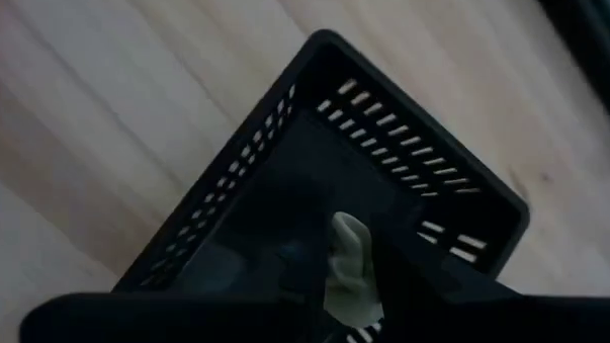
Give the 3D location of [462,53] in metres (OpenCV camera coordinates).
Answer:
(0.092, -0.069, 0.187)

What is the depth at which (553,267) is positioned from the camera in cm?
20.4

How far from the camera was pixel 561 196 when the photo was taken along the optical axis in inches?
8.06

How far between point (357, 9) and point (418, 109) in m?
0.083

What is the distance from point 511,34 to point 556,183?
98 millimetres

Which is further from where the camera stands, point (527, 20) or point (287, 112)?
point (527, 20)

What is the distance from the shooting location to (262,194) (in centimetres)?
16.1

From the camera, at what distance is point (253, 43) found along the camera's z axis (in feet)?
0.533

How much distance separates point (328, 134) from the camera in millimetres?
166

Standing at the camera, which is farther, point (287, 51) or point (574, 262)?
point (574, 262)

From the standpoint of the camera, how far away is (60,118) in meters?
0.146

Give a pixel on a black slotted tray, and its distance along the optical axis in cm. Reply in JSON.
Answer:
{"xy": [322, 188], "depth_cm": 16.7}

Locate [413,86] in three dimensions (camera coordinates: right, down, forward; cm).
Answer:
(6.0, -4.7, 18.1)

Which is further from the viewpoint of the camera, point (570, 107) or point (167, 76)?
point (570, 107)

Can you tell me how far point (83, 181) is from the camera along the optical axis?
0.148 meters

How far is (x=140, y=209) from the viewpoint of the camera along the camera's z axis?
0.153 metres

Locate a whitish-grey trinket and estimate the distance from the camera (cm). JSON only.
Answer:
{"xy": [349, 264], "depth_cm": 9.5}
